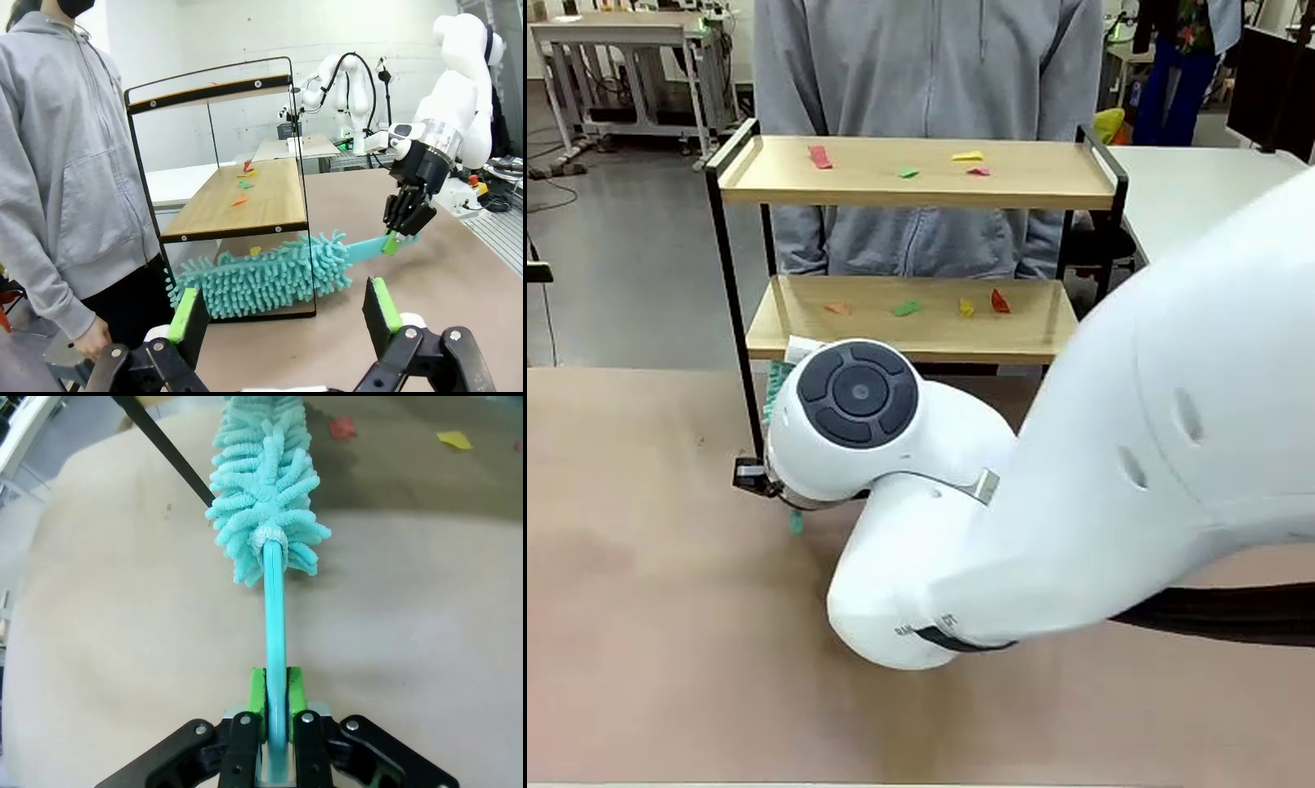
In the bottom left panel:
nearer the camera, the red scrap @ x=342, y=427 or pixel x=245, y=541 ... pixel x=245, y=541
viewer distance to the yellow scrap @ x=454, y=437 (cm) ... 22.7
direct distance the yellow scrap @ x=454, y=437–the red scrap @ x=342, y=427 (cm) ... 12.4
nearer to lens (pixel x=396, y=695 / pixel x=436, y=413) ... pixel x=396, y=695
viewer distance to pixel x=196, y=588 (cm) ... 26.9
sensor-to-pixel x=97, y=667 distance (cm) ... 28.3
